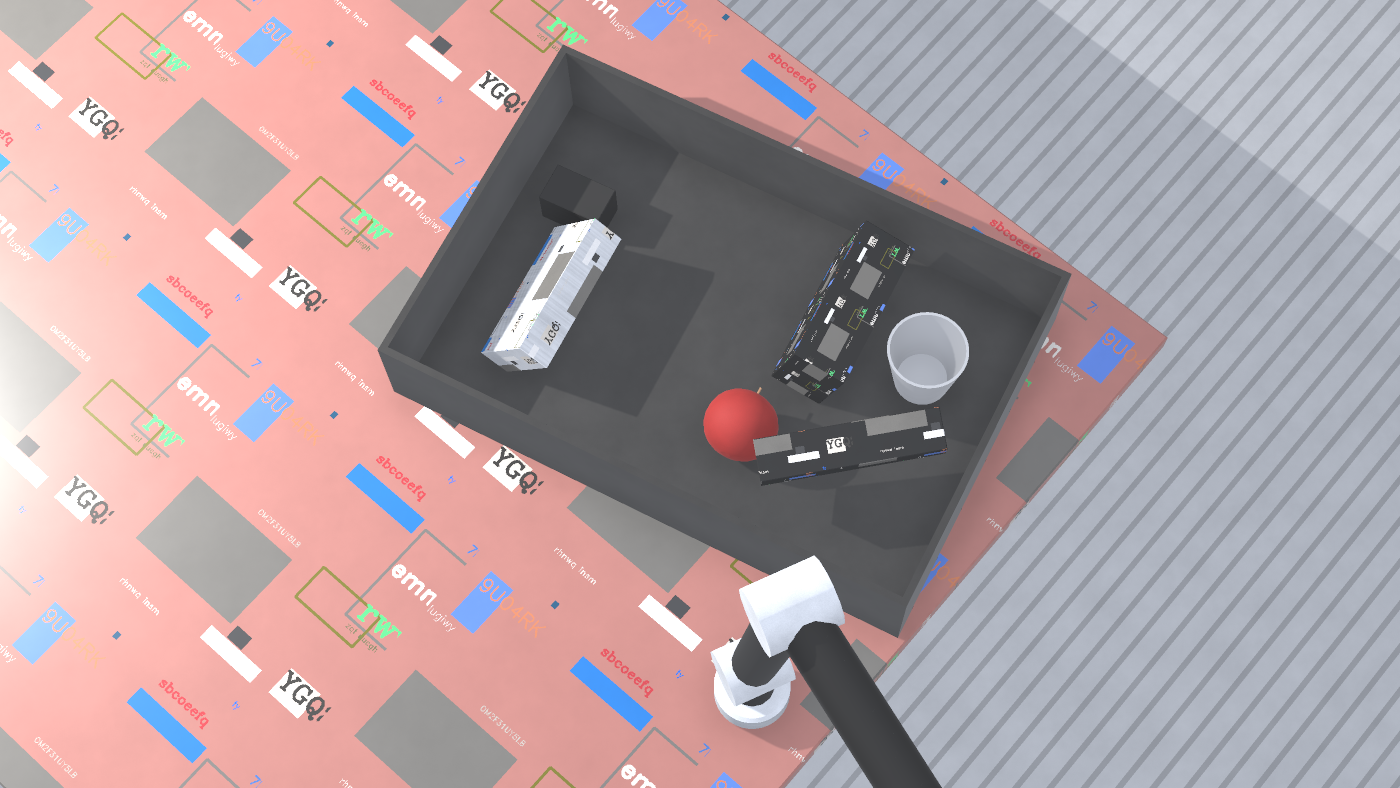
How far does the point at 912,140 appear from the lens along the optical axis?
3183 millimetres

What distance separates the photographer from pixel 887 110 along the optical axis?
3.201 m

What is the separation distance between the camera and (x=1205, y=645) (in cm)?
291.4

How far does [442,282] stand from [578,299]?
14.7 centimetres

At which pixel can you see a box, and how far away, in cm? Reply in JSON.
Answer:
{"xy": [551, 296], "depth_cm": 230.8}

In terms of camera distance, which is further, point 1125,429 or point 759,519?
point 1125,429

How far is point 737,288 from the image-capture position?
7.917ft

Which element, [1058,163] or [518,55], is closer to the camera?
[518,55]

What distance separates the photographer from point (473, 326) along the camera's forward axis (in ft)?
7.878

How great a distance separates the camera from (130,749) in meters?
2.244

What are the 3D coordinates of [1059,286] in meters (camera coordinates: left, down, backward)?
(-0.372, -0.111, -2.282)

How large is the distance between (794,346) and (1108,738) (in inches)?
34.28

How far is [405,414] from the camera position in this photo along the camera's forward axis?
2.369 m

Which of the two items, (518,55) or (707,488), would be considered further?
(518,55)

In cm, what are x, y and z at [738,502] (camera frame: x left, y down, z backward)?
(-4.1, 11.4, -232.6)

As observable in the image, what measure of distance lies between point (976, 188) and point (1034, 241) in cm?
73.5

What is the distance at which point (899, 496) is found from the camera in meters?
2.326

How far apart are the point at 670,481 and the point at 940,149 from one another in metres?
1.025
